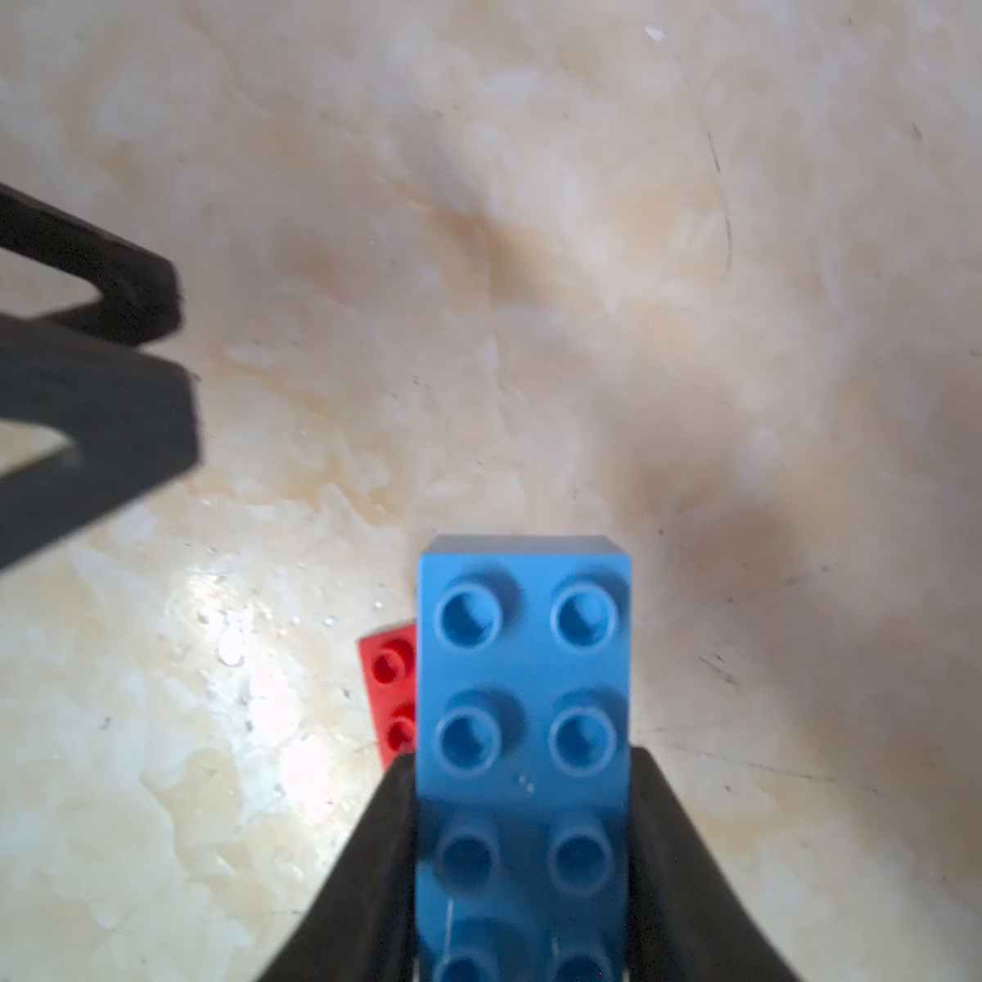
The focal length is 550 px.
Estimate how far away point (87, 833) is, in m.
0.176
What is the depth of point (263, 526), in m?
0.185
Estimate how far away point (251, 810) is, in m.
0.177
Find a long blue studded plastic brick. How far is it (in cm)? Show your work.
Location: (524, 605)
Endpoints: (417, 758), (629, 760)
Size in pixels = √((629 - 417)² + (760 - 758)²) = 212 px
True size ≈ 3.2 cm
Distance from the camera = focal length × true size / size in pixels = 550 × 3.2 / 212 = 8.3 cm
